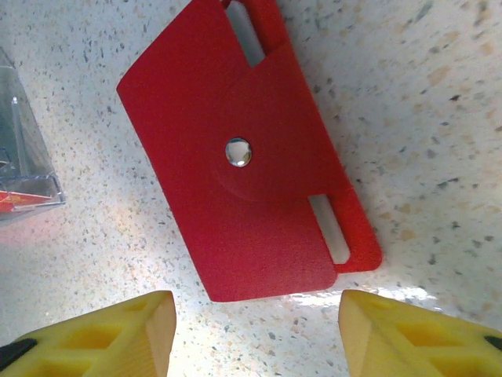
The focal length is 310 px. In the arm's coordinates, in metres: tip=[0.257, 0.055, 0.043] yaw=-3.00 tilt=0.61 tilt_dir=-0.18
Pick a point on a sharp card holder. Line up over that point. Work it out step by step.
Sharp card holder: pixel (251, 212)
Going straight down, the gripper lands at: (289, 274)
Offset right in the picture ≈ -0.016 m
Offset up in the picture ≈ 0.021 m
Picture right, in the arm's axes = (cos(yaw), sin(yaw)) = (cos(-3.00), sin(-3.00)) = (-0.990, -0.141)
Picture up, in the arm's axes = (-sin(yaw), cos(yaw)) = (0.141, -0.990)
Move = offset right × picture right + offset up × picture up = -0.016 × (-0.990, -0.141) + 0.021 × (0.141, -0.990) = (0.019, -0.019) m
Goal = tip + move = (0.257, 0.055) + (0.019, -0.019) = (0.276, 0.036) m
Distance to move = √(0.019² + (-0.019)²) = 0.027 m
Already lined up (within 0.02 m)? 0.027 ≥ 0.02, so no
